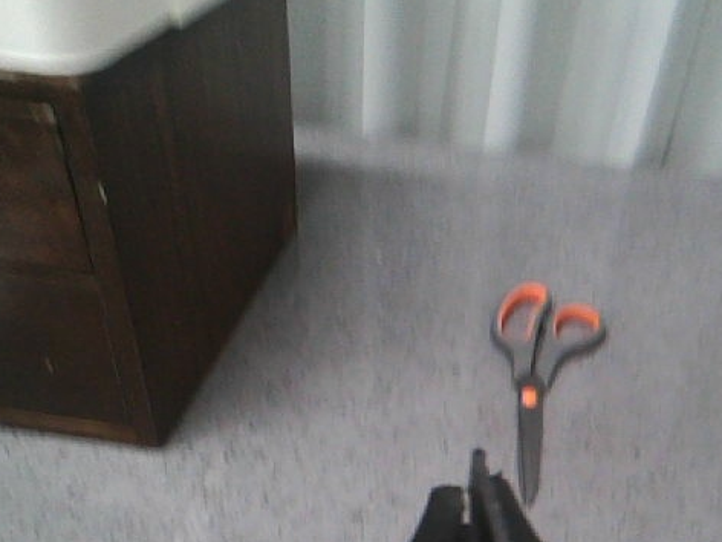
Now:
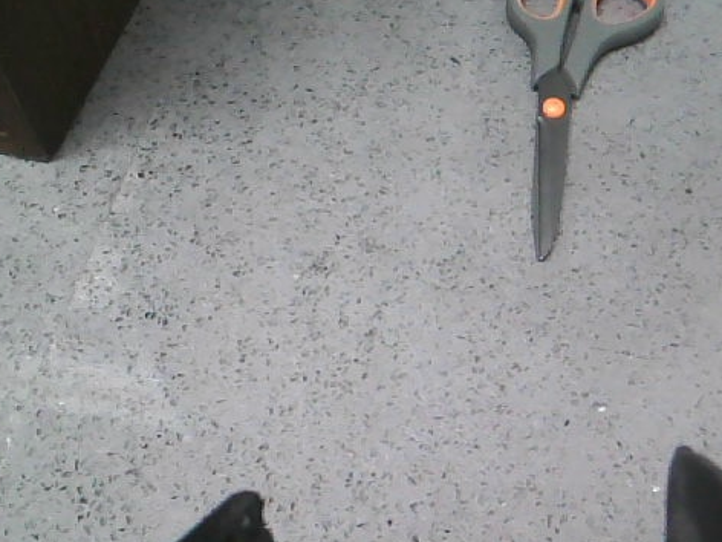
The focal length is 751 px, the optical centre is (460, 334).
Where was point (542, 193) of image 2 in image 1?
[524, 458]
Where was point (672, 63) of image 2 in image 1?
[616, 365]
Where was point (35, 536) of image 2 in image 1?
out of view
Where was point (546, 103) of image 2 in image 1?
[524, 395]
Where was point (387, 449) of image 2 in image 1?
out of view
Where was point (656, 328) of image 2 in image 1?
out of view
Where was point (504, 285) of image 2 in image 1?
hidden
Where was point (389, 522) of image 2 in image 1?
out of view
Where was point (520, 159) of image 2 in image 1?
[507, 435]
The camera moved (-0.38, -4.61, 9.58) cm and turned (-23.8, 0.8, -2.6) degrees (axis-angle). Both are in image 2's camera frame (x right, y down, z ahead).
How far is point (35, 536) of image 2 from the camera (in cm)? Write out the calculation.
In image 1: out of view, so can't triangulate
Depth ~ 23.6 cm
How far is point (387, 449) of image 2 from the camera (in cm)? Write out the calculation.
In image 1: out of view, so can't triangulate
Depth ~ 26.4 cm
